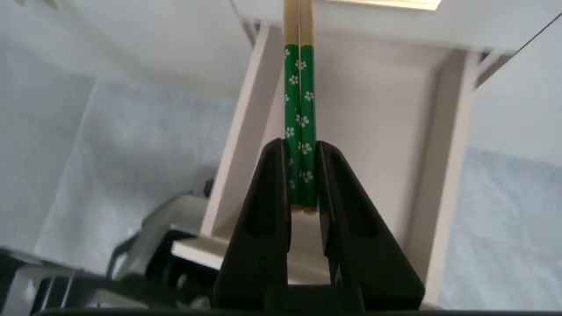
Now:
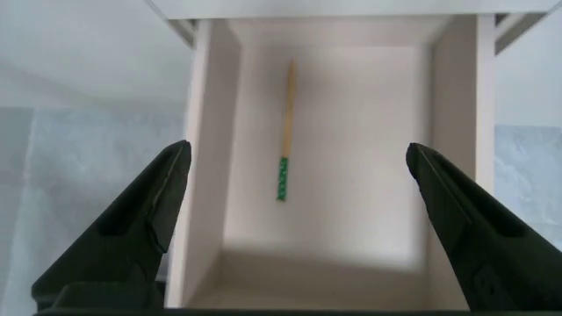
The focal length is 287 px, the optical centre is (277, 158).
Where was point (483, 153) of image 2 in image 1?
[456, 154]
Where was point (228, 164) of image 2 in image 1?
[260, 141]
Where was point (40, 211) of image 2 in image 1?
[85, 164]
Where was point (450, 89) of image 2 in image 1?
[444, 108]
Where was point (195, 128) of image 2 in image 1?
[245, 105]
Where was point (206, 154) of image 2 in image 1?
[248, 126]
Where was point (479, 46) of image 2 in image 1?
[465, 76]
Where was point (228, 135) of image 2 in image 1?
[265, 118]
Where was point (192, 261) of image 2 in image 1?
[224, 204]
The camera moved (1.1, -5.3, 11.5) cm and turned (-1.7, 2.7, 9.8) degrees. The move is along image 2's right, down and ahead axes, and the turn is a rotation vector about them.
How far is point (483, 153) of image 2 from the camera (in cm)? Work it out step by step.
In image 1: (456, 154)
Lens distortion: small
With the camera's turn undone = (456, 154) rotated by (1.7, -2.7, -9.8) degrees = (434, 117)
Parallax in x = 434 - 483 = -49 px
Pixels from centre = 434 - 277 = 157 px
Depth = (focal length × move right - pixels from centre × move ahead) / parallax = (287 × 1.1 - 157 × 11.5) / (-49) = (315.7 - 1805.5) / (-49) = -1489.8 / (-49) = 30.4 cm
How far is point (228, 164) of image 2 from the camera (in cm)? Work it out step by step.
In image 1: (260, 141)
Lens distortion: small
With the camera's turn undone = (260, 141) rotated by (1.7, -2.7, -9.8) degrees = (243, 137)
Parallax in y = 137 - 164 = -27 px
Pixels from centre = 137 - 158 = -21 px
Depth = (focal length × move down - pixels from centre × move ahead) / parallax = (287 × (-5.3) - (-21) × 11.5) / (-27) = (-1521.1 - (-241.5)) / (-27) = -1279.6 / (-27) = 47.4 cm
